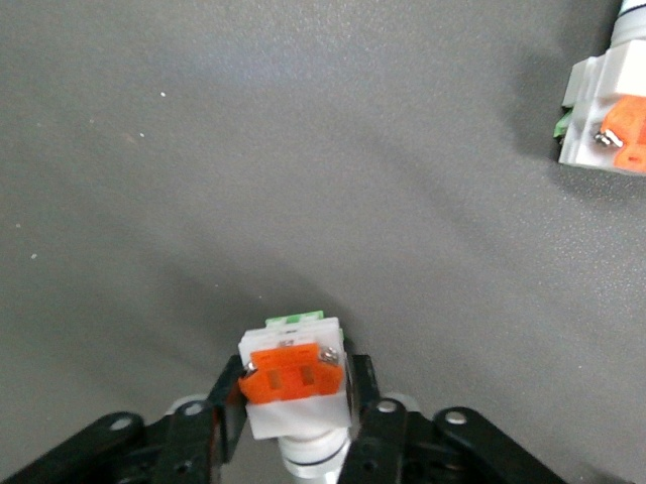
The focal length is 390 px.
Input: Check whether the orange block @ x=290, y=373 measures more than 7.2 millimeters from side to side. Yes or no?
Output: Yes.
Input: I'd like the distance from the camera to the orange block @ x=290, y=373.
Output: Approximately 131 millimeters.
Input: What is the longest measurement of the orange block @ x=290, y=373?
Output: Approximately 35 millimeters.
